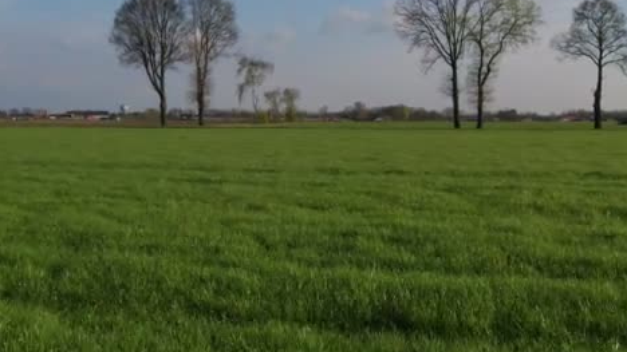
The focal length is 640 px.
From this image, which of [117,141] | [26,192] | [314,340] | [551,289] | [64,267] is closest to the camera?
[314,340]

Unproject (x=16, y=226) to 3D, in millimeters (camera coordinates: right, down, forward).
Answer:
(-4319, 740, 9370)

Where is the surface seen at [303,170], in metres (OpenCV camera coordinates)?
(-0.31, -0.17, 19.94)

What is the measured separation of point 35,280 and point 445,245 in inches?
177

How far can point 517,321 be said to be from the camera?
4.84m

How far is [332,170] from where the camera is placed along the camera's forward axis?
2017 centimetres

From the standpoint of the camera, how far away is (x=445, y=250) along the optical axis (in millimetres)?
7410

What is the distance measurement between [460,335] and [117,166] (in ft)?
62.5

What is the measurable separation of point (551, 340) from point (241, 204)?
8.04m

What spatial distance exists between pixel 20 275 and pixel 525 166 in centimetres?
1783

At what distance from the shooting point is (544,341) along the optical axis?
14.5 feet

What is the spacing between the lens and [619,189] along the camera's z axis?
1442cm

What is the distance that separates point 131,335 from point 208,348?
62 cm

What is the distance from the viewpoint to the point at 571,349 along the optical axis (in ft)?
13.7

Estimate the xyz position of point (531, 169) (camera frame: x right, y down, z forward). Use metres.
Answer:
(6.78, -0.21, 19.91)

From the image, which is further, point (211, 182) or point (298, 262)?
point (211, 182)

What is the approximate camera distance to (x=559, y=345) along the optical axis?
4.32 m

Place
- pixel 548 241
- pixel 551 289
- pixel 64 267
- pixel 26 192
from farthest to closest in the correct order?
pixel 26 192 > pixel 548 241 > pixel 64 267 > pixel 551 289

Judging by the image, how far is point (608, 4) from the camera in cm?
6786

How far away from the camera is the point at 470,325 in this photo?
4822 millimetres

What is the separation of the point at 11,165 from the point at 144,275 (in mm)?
18455

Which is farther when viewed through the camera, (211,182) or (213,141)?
(213,141)

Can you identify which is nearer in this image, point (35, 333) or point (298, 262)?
point (35, 333)
